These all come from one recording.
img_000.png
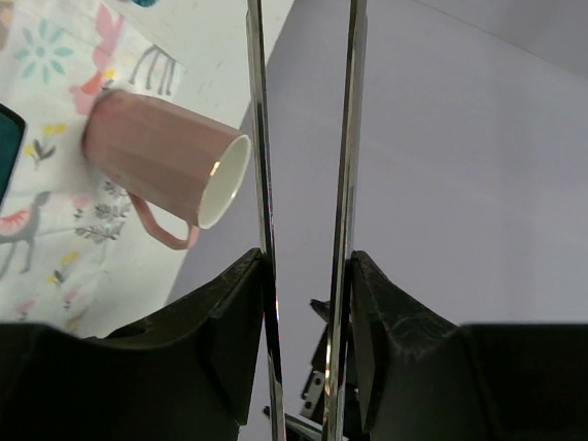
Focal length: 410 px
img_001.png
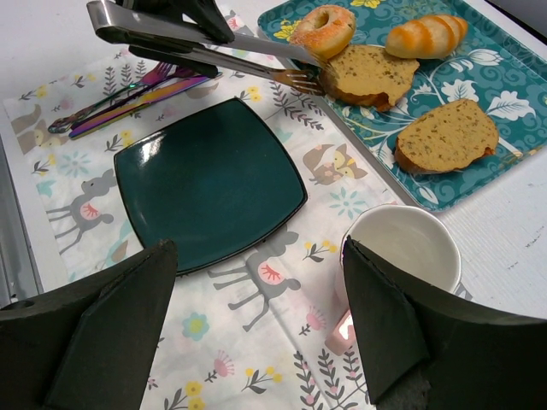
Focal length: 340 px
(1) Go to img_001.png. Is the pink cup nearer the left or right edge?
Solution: right
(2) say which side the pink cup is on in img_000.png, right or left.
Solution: left
